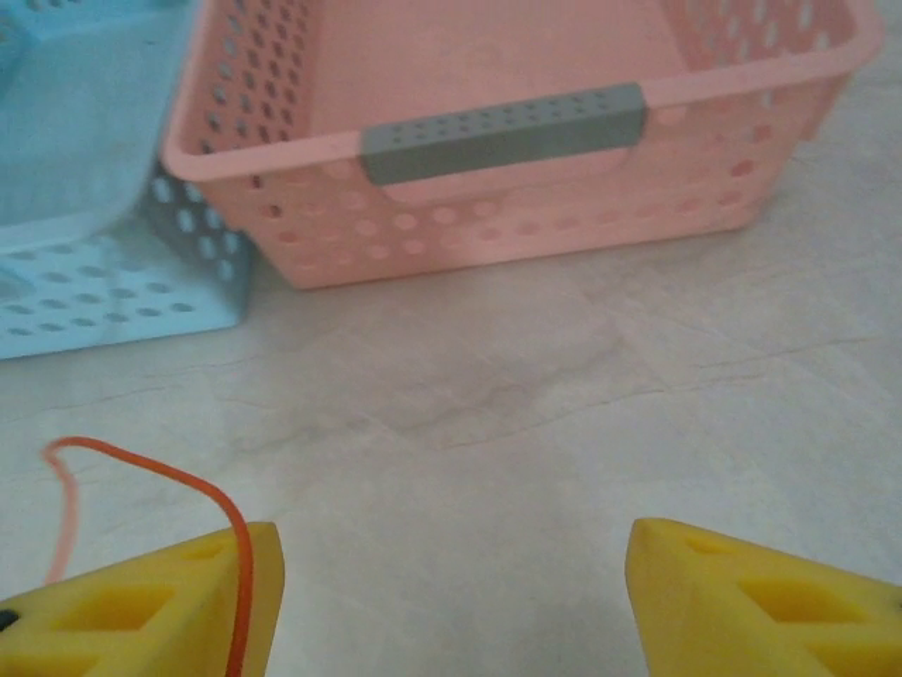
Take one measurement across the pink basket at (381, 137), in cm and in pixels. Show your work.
True size ≈ 20.0 cm
Opposite edges: (165, 143), (795, 143)
Size in the image = 795 - 165 = 630 px
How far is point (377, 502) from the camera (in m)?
0.193
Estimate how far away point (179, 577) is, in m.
0.071
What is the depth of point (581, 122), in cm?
15.0
